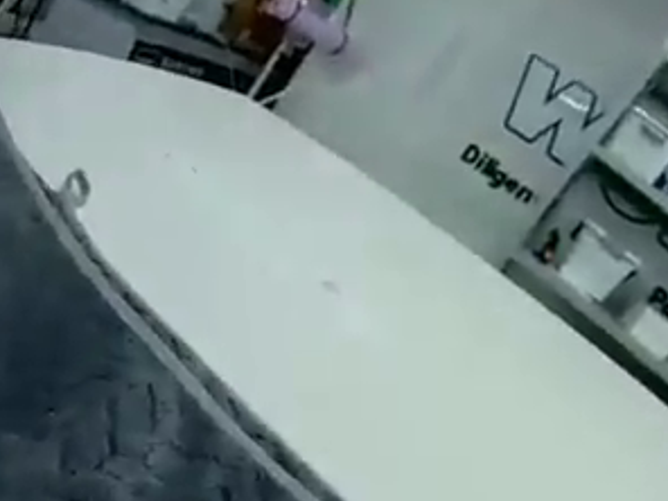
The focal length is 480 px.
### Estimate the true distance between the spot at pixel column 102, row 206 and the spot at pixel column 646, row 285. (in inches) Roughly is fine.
approximately 101 in

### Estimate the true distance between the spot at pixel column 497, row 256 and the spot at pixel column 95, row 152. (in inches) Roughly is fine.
approximately 94 in

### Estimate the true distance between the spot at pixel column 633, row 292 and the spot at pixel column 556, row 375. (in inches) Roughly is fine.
approximately 84 in

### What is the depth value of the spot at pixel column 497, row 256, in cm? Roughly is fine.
approximately 249 cm

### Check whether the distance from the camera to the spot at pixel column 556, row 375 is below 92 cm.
yes

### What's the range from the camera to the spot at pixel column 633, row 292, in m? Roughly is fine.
approximately 2.17 m

